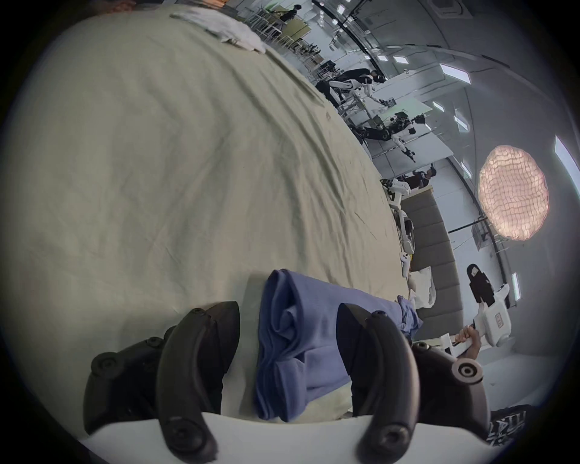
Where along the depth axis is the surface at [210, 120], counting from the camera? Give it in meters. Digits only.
0.128
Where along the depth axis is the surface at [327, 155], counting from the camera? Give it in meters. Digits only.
0.321
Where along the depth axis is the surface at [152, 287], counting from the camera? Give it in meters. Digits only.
0.066
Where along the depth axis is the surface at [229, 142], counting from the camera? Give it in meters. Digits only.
0.138
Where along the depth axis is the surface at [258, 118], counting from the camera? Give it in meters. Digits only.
0.185
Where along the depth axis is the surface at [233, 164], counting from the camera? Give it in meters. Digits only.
0.135
